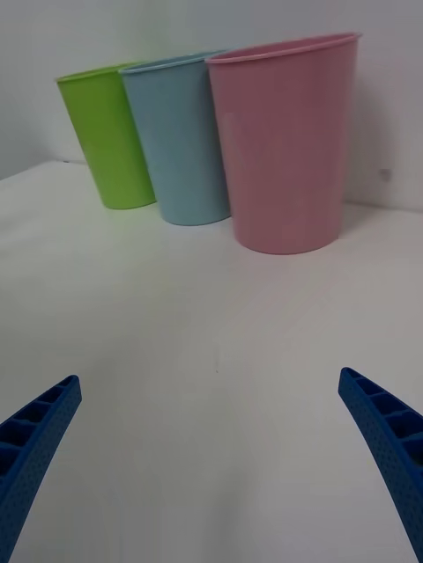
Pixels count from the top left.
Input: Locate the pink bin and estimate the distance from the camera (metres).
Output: (285, 145), 0.361 m
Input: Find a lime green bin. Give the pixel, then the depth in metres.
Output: (106, 136), 0.566 m
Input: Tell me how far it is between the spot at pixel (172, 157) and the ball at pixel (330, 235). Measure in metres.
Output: not in view
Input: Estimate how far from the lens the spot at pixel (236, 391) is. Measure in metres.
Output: around 0.289 m
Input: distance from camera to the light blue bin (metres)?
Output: around 0.467 m
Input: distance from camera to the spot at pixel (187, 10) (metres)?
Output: around 0.533 m
